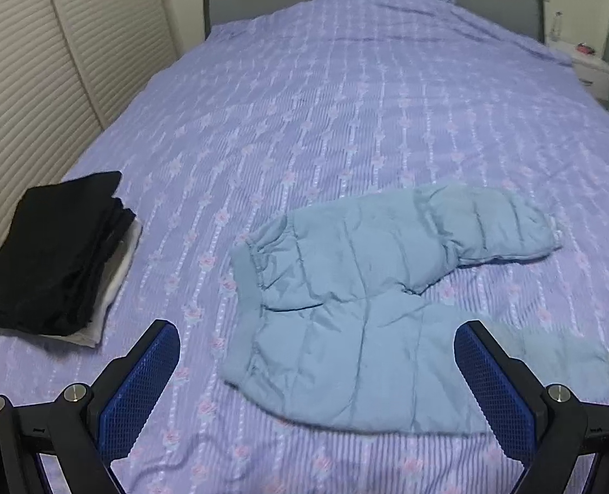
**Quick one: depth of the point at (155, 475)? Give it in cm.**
32.5 centimeters.

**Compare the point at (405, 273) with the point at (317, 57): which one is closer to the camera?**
The point at (405, 273).

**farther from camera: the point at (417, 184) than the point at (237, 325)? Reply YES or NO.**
YES.

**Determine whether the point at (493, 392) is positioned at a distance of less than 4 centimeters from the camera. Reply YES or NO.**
NO.

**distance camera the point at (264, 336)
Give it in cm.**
39.8 centimeters.

